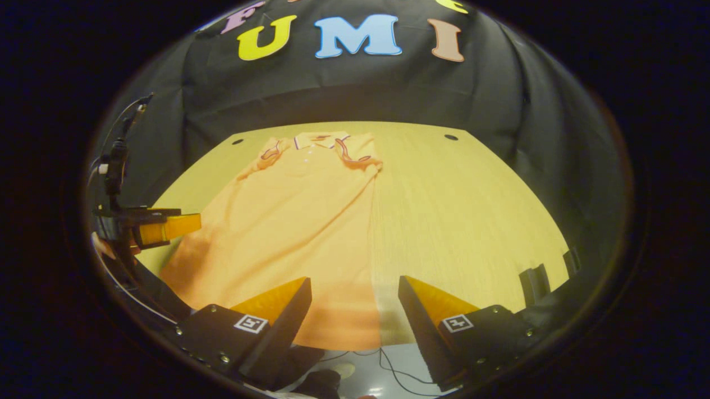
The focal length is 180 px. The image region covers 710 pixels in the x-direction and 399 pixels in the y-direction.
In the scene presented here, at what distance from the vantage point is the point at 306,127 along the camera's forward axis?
64.5 centimetres

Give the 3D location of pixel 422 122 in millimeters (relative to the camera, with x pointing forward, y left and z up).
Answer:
(662, -286, 375)

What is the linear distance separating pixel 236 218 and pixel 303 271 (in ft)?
0.570

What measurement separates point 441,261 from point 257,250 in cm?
25.9

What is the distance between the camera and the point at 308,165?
0.396 meters

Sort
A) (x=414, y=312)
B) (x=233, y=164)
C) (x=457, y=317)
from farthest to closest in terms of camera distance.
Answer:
1. (x=233, y=164)
2. (x=414, y=312)
3. (x=457, y=317)

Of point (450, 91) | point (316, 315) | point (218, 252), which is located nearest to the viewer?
point (316, 315)

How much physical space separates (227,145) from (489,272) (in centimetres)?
90.7

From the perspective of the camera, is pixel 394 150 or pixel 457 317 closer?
pixel 457 317

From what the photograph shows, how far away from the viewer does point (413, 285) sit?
118 mm

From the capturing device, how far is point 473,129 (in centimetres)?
60.5

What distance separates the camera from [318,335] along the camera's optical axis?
0.138 m

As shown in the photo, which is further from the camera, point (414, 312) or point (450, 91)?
point (450, 91)

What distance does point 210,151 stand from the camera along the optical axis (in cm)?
55.6

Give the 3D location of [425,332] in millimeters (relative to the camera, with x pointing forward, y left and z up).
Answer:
(67, -40, -84)

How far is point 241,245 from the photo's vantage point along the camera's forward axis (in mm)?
226

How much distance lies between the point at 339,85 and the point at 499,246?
77.6 centimetres

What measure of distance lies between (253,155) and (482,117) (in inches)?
34.98

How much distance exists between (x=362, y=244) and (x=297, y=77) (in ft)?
2.535

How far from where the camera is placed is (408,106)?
62.6 centimetres

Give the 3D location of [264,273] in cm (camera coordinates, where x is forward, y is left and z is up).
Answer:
(19.5, 12.0, -10.9)

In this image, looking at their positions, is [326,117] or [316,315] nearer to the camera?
[316,315]

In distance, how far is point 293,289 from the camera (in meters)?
0.115
